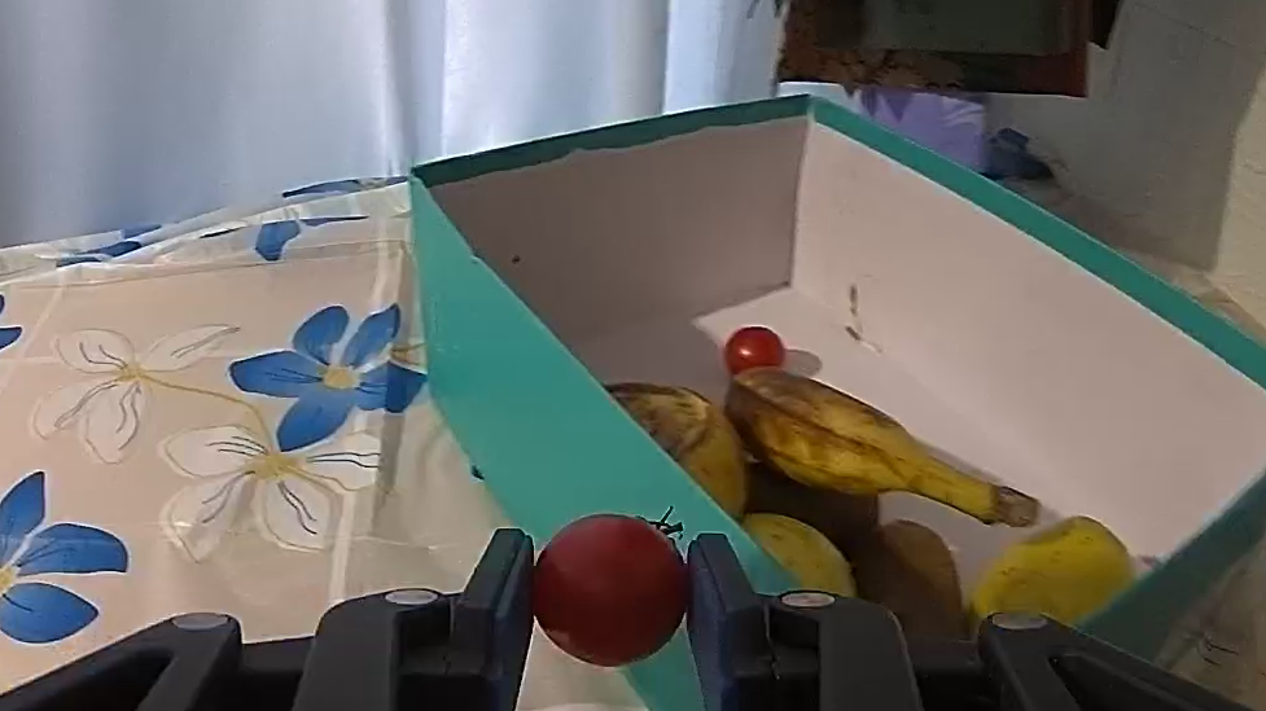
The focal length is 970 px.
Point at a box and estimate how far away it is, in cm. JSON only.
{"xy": [1050, 367], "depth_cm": 36.6}
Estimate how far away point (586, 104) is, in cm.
65.3
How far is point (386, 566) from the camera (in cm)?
34.2
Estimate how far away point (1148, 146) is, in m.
0.55
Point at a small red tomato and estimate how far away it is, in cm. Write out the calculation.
Location: (610, 576)
Opposite edges: (610, 514), (610, 666)
Apparent size = 666 - 514 = 152 px
Physical size ≈ 2.0 cm
Depth = focal length × physical size / apparent size = 970 × 2.0 / 152 = 12.8 cm
